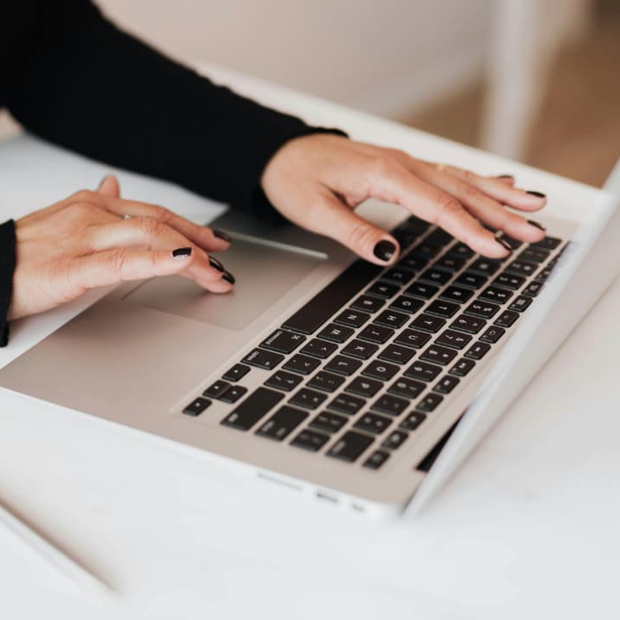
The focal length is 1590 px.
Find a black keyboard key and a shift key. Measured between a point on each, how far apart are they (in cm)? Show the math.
Black keyboard key: at (332, 297), depth ≈ 103.0 cm
Shift key: at (252, 408), depth ≈ 90.2 cm
Difference in the image plane ≈ 9.2 cm
Depth difference = 103.0 - 90.2 = 12.8 cm
Distance = √(difference in the image plane² + depth difference²) = √(9.2² + 12.8²) = 15.8 cm
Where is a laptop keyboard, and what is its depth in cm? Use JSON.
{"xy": [381, 346], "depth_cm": 95.9}
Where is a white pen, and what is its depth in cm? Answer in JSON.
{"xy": [15, 523], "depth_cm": 83.8}
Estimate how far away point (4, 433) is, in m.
0.915
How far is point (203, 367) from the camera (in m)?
0.949
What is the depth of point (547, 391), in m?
0.936
